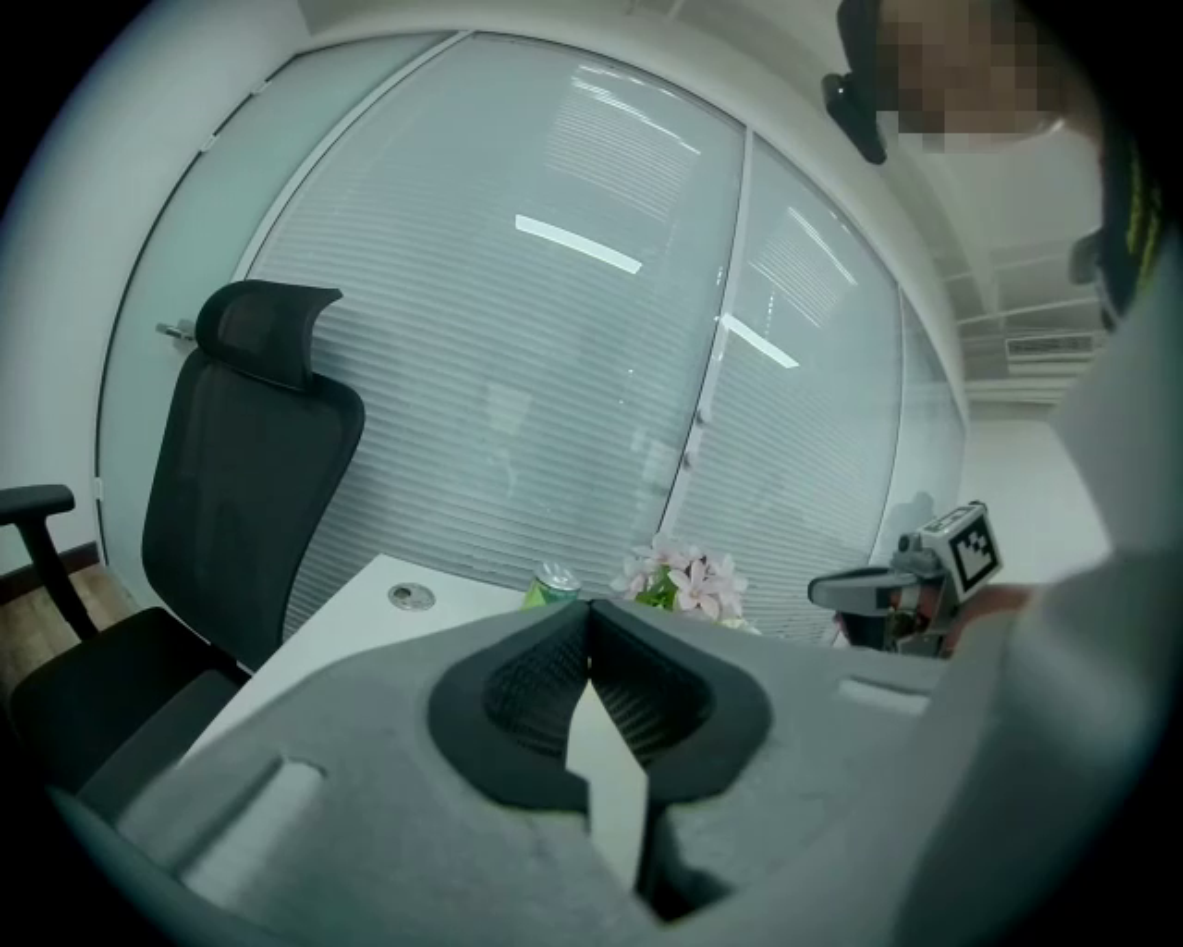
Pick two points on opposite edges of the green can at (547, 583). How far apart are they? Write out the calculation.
Real span ≈ 5.9 cm
Endpoints: (529, 587), (576, 578)
Span in pixels = √((576 - 529)² + (587 - 578)²) = 48 px
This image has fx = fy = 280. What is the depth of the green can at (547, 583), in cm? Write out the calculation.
Distance from the camera = focal length · real span / span in pixels = 280 · 5.9 / 48 = 34.4 cm
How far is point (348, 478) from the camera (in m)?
0.427
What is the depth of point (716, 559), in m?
0.333
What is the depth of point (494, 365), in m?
0.474
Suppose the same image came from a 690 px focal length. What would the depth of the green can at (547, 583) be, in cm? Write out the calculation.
Distance from the camera = focal length · real span / span in pixels = 690 · 5.9 / 48 = 84.8 cm
